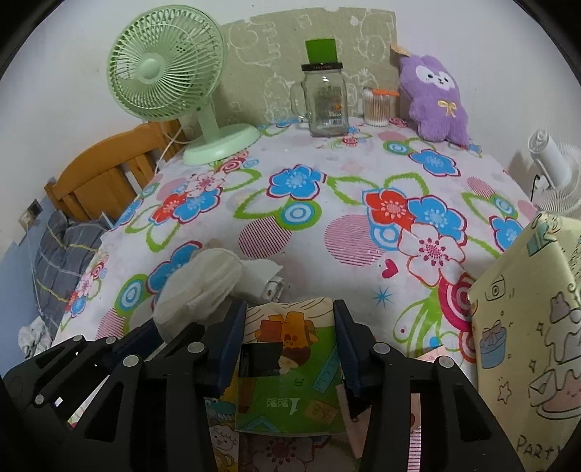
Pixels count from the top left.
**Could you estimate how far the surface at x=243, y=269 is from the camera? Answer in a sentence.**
Measured from the camera, the surface at x=243, y=269 is 155 mm away.

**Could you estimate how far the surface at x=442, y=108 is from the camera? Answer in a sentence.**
Measured from the camera, the surface at x=442, y=108 is 273 mm away.

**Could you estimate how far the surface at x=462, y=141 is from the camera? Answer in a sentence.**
Measured from the camera, the surface at x=462, y=141 is 295 mm away.

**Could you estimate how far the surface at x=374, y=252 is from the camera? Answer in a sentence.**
Measured from the camera, the surface at x=374, y=252 is 182 mm away.

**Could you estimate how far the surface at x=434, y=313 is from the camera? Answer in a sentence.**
Measured from the camera, the surface at x=434, y=313 is 136 mm away.

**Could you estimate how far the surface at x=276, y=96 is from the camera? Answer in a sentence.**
Measured from the camera, the surface at x=276, y=96 is 428 mm away.

